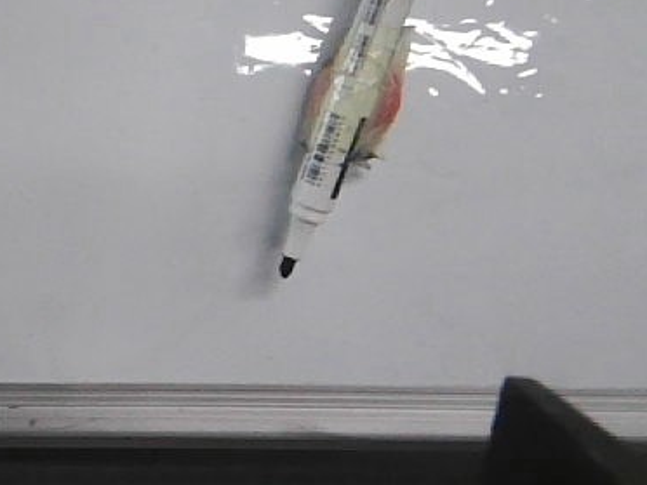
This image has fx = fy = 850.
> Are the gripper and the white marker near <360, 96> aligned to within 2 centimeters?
Nope.
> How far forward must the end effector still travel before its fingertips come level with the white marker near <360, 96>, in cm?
16.1 centimeters.
